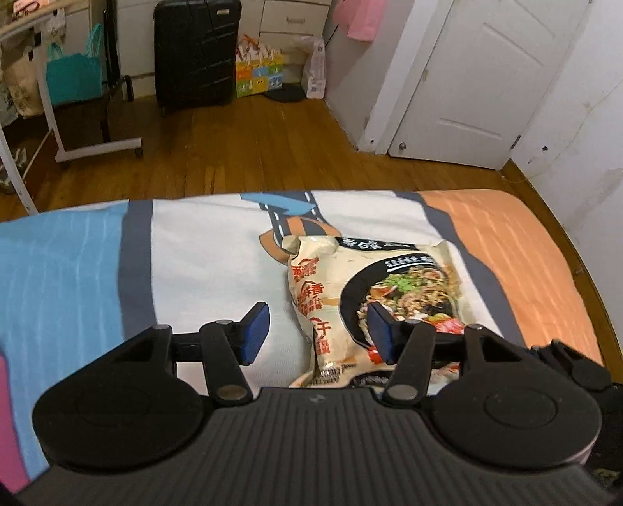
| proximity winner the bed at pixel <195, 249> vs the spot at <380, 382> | the spot at <380, 382> |
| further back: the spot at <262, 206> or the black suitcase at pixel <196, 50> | the black suitcase at pixel <196, 50> |
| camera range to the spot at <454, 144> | 1199 millimeters |
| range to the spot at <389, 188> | 1071 millimeters |
